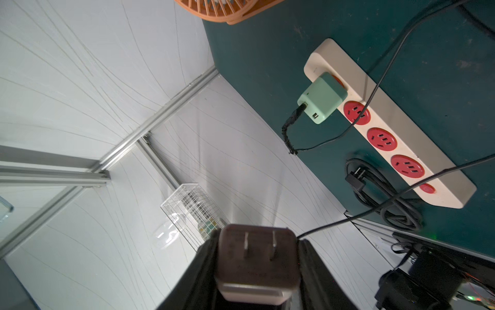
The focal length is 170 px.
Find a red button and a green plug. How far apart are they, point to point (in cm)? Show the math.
Red button: at (427, 188), depth ≈ 21.8 cm
Green plug: at (321, 97), depth ≈ 21.1 cm
Difference across the image ≈ 17.2 cm
Depth difference = 21.8 - 21.1 = 0.7 cm
Distance = √(difference across the image² + depth difference²) = √(17.2² + 0.7²) = 17.2 cm
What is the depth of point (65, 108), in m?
0.416
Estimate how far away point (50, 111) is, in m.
0.396
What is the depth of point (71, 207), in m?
0.636
